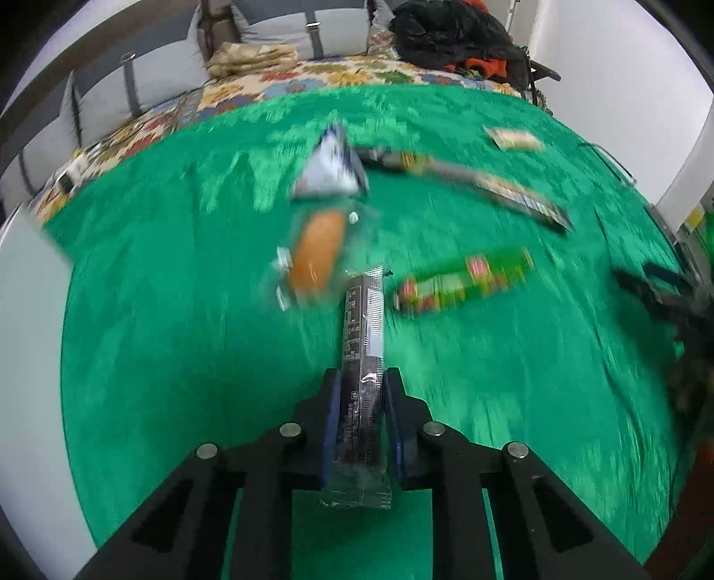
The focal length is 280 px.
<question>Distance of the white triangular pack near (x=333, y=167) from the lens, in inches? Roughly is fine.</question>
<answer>7 inches</answer>
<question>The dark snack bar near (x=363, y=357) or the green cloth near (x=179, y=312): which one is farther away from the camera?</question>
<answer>the green cloth</answer>
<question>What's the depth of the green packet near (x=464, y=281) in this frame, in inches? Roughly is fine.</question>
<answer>6 inches</answer>
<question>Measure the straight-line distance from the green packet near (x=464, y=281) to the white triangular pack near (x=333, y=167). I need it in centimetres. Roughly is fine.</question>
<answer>12 centimetres</answer>
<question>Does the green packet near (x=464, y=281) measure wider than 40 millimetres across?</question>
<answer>no</answer>
